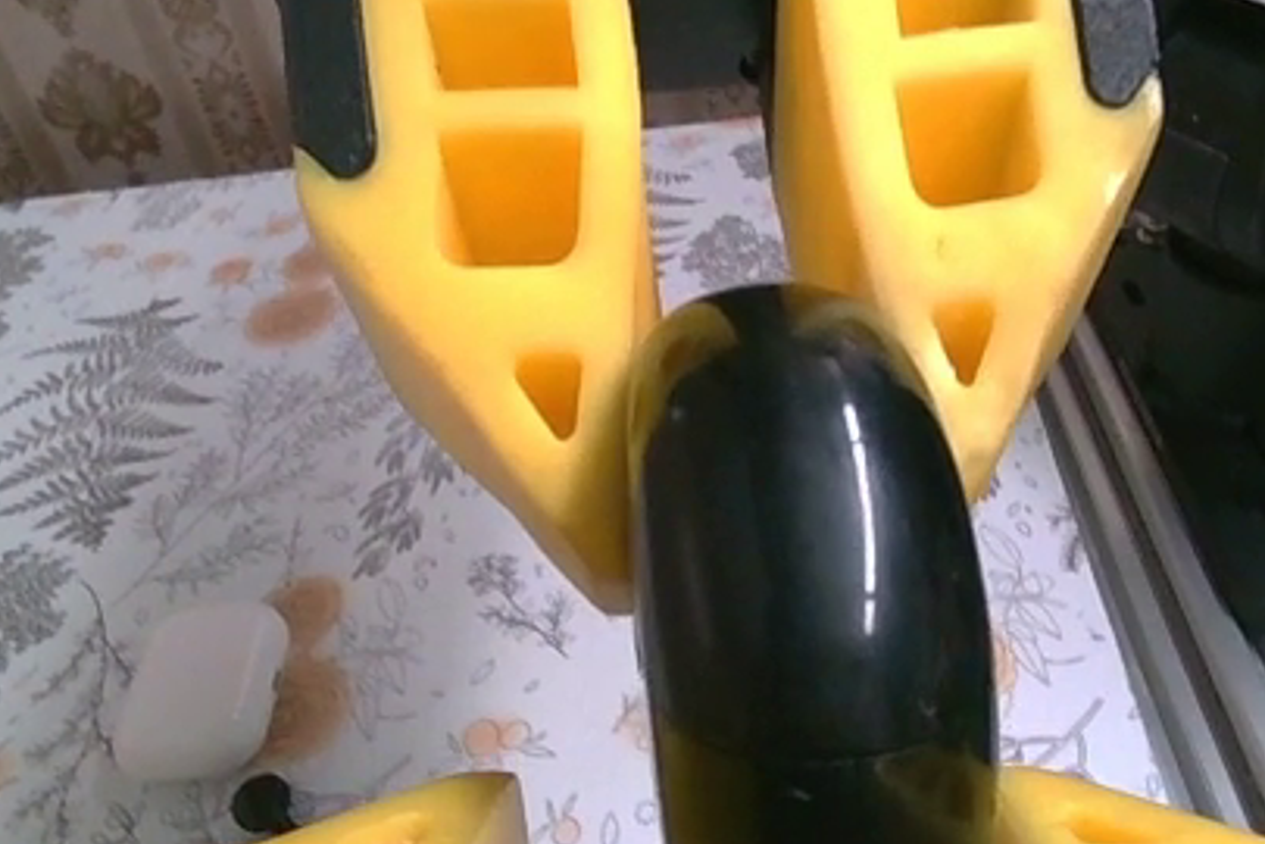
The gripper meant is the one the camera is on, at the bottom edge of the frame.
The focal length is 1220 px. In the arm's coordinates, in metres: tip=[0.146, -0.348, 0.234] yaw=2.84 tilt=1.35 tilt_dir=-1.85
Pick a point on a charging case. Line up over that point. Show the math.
Charging case: pixel (198, 692)
Going straight down, the gripper lands at: (749, 825)
Error right in the picture ≈ -0.187 m
Error up in the picture ≈ 0.173 m
Picture right, in the arm's axes = (cos(yaw), sin(yaw)) = (cos(2.84), sin(2.84)) = (-0.955, 0.297)
Picture up, in the arm's axes = (-sin(yaw), cos(yaw)) = (-0.297, -0.955)
Move = error right × picture right + error up × picture up = -0.187 × (-0.955, 0.297) + 0.173 × (-0.297, -0.955) = (0.127, -0.221) m
Goal = tip + move = (0.146, -0.348) + (0.127, -0.221) = (0.273, -0.569) m
Length of the move = √(0.127² + (-0.221)²) = 0.255 m
Lined up before moving (within 0.02 m)? 0.255 ≥ 0.02, so no
